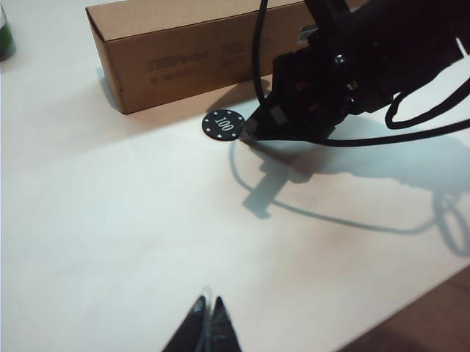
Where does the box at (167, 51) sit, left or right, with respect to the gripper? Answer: Left, I think.
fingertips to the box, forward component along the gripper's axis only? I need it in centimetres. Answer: Around 22.1 cm to go.
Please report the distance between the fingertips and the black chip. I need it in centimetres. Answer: 21.2 cm from the fingertips.
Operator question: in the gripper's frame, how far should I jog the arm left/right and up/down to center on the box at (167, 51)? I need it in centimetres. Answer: It's 5.3 cm to the left and 3.7 cm up.
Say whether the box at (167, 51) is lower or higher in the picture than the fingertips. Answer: In the picture, the box at (167, 51) appears higher than the fingertips.
